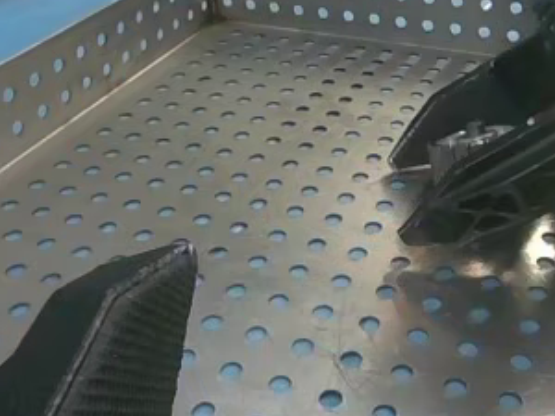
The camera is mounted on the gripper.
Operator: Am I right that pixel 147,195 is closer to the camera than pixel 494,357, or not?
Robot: no
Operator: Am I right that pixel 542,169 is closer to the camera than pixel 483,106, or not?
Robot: yes
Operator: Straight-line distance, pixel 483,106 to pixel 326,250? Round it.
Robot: 0.08 metres
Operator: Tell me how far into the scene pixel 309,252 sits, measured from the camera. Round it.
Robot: 0.24 metres
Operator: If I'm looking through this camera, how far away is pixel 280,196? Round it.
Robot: 0.27 metres
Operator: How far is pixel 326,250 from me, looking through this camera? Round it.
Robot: 0.24 metres
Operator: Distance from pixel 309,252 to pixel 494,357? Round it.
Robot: 0.07 metres
